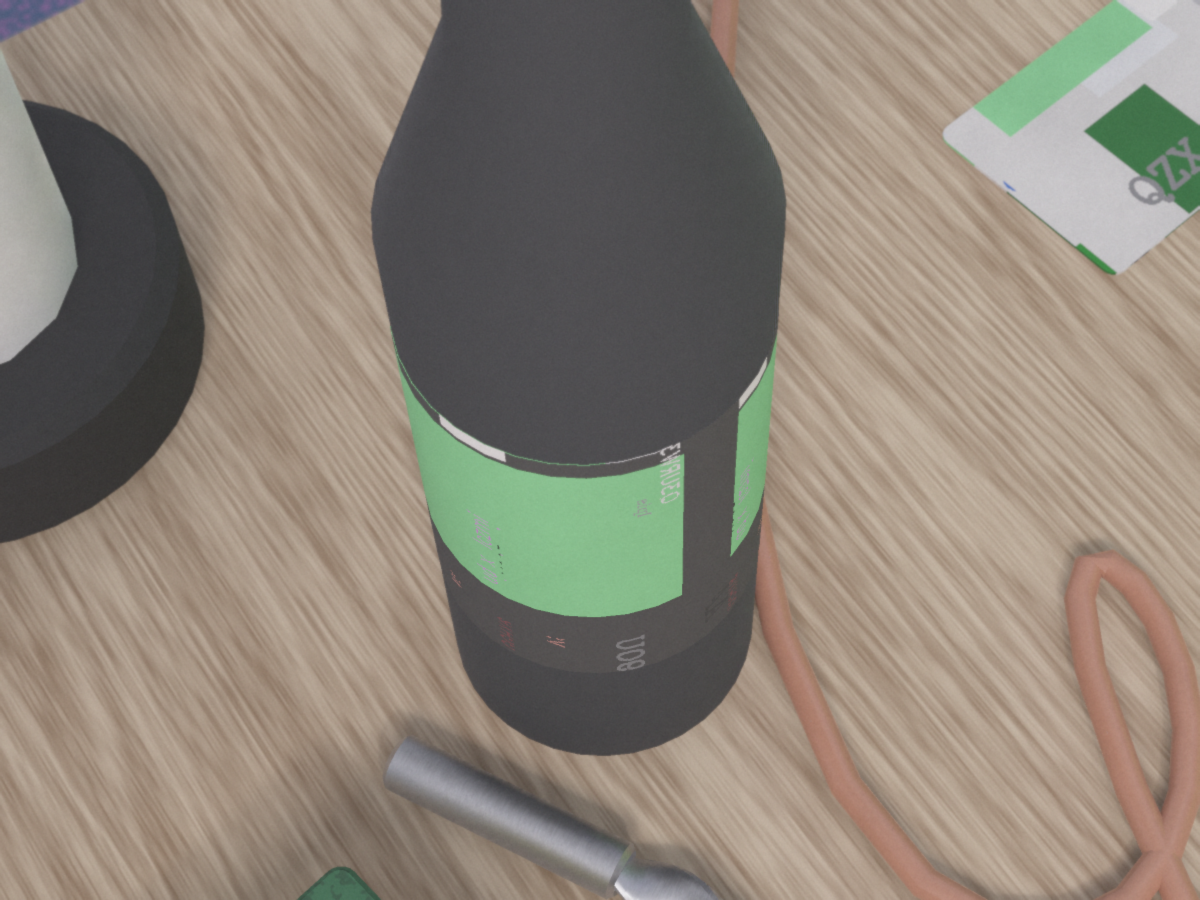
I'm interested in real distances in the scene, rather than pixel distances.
Say how far the point at column 579, row 759 is from the point at column 538, row 62. Tell me briefly.
I get 188 millimeters.
how much farther is the point at column 579, row 759 compared to the point at column 543, row 534
Tell me briefly.
Estimated 79 millimeters.
How far off is the point at column 735, row 42 from whoever took this picture? Tell me briefly.
Its depth is about 488 millimeters.
Are the camera and the point at column 480, row 497 more than 500 millimeters apart? Yes or no?
No.
Depth to the point at column 538, row 62, please. Tell me briefly.
250 millimeters from the camera.
